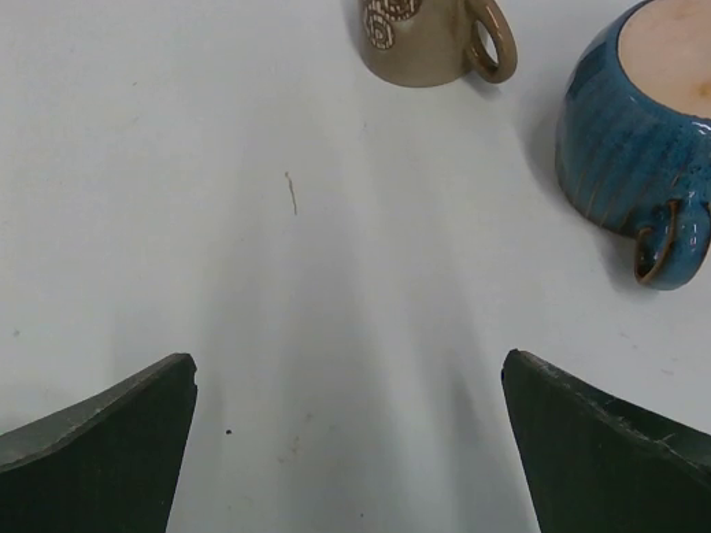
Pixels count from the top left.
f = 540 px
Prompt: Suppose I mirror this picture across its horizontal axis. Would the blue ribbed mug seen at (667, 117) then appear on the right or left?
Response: Right.

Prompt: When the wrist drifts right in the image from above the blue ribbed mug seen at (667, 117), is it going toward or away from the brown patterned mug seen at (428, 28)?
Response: Away from.

